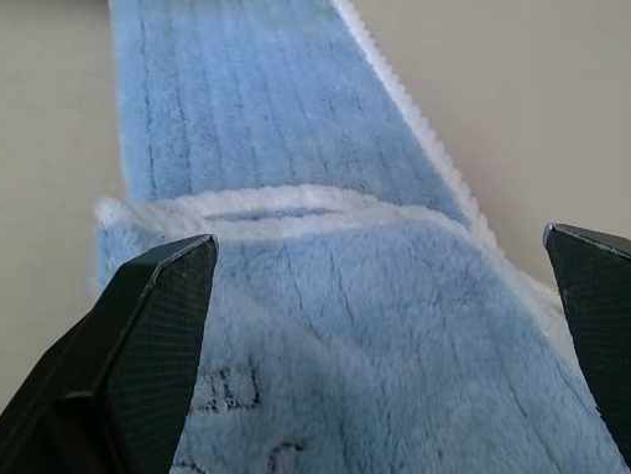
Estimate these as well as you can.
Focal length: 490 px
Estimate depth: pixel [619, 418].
The camera is 3.0 in from pixel [619, 418].
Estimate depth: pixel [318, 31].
The camera is 9.2 in from pixel [318, 31].
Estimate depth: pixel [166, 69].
The camera is 8.0 in from pixel [166, 69].
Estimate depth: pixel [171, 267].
The camera is 3.2 in from pixel [171, 267].
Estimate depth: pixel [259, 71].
The camera is 8.2 in from pixel [259, 71].
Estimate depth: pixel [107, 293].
The camera is 2.8 in from pixel [107, 293].
